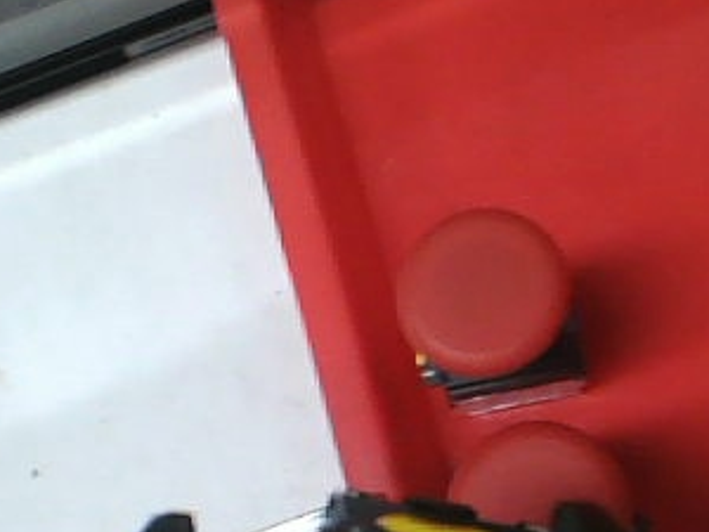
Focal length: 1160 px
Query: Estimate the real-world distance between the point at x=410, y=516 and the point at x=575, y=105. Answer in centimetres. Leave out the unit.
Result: 24.8
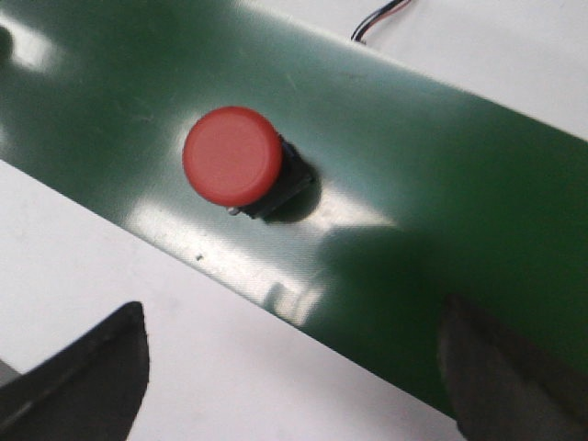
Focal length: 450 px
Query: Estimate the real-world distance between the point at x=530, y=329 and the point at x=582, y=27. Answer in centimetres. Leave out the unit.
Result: 19.6
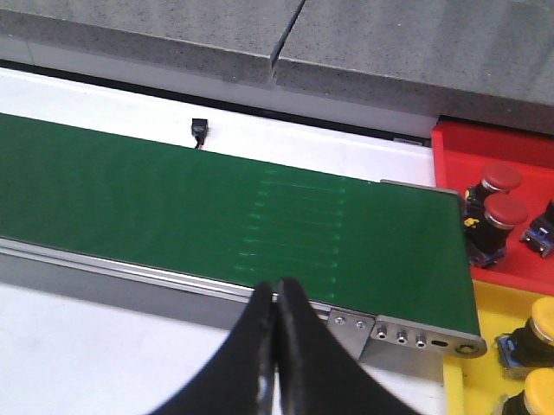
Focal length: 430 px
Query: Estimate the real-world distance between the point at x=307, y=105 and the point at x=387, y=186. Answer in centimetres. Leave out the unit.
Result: 21.3
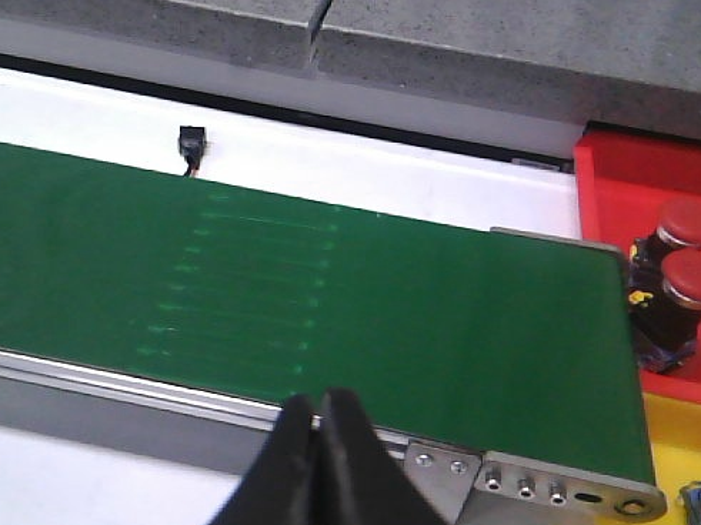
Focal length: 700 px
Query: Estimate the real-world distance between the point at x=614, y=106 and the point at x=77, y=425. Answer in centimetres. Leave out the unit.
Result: 43.0
